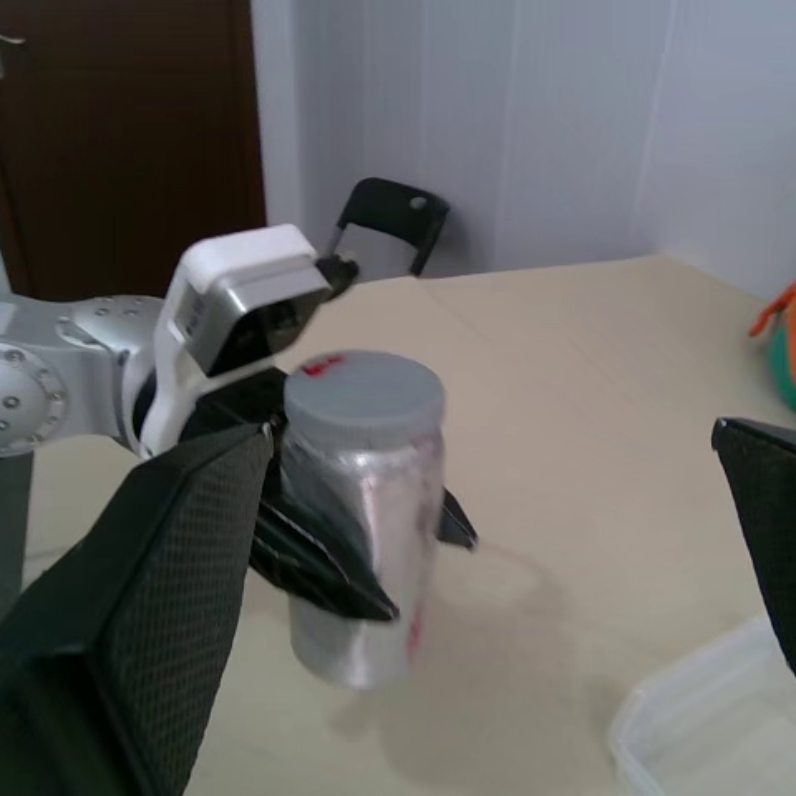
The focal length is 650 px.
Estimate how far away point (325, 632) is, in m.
0.193
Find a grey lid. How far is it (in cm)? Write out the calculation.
Position in the image: (347, 398)
Endpoints: (284, 399), (443, 399)
Size in the image = 443 - 284 = 159 px
Actual size ≈ 4.4 cm
Distance = focal length × actual size / size in the image = 650 × 4.4 / 159 = 18.0 cm
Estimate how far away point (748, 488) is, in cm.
9.0
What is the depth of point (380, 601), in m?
0.179
